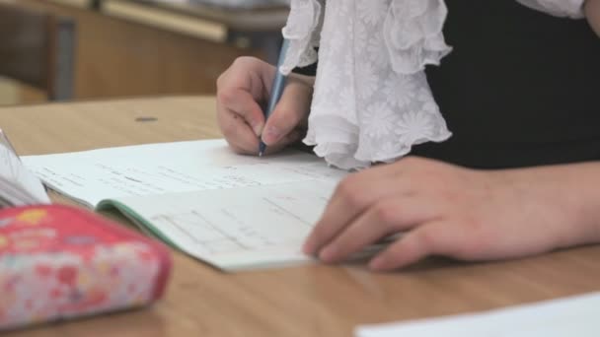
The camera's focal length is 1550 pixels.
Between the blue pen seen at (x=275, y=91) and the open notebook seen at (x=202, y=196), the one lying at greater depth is the blue pen.
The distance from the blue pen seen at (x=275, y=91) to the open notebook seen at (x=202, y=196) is 23.0 cm.
